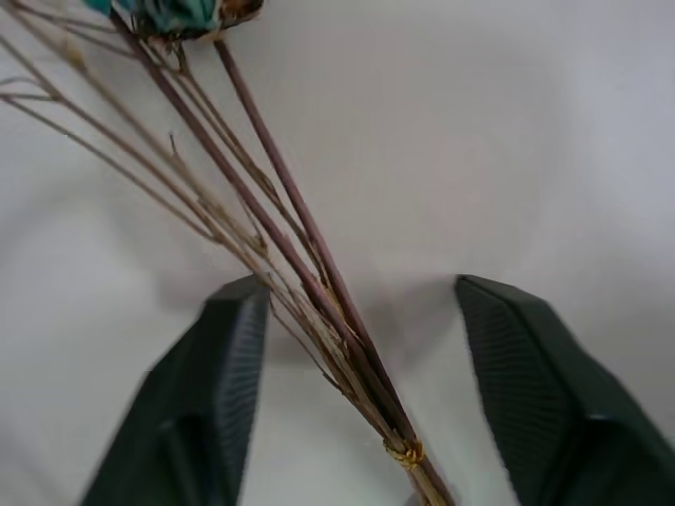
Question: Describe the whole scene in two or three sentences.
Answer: A bunch of dried stems runs diagonally across a plain whitish surface, gathered near the bottom by a thin gold-coloured tie. Part of something teal and brown shows at the top edge. Two dark, ridged gripper fingers reach in from the bottom, one on each side of the stems.

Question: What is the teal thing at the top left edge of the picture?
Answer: Part of a dried flower head, it seems

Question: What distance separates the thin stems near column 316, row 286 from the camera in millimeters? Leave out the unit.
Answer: 96

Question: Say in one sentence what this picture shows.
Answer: A bundle of thin, dry brown stems tied together lies on a pale surface, with dark gripper fingers on either side.

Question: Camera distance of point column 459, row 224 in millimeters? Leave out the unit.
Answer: 101

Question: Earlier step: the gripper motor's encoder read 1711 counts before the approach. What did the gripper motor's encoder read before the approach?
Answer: It read 1711 counts.

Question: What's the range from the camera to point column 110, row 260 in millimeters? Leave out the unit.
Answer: 104

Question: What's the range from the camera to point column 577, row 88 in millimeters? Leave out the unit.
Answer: 92

